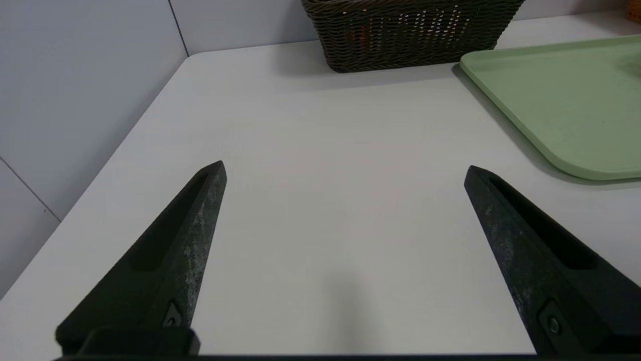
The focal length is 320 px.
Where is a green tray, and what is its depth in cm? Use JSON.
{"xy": [564, 86], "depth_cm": 36.5}
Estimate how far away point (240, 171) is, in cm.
31.1
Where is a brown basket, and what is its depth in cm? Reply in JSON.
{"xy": [379, 34], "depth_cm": 41.3}
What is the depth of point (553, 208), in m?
0.24
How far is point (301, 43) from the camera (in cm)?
58.3
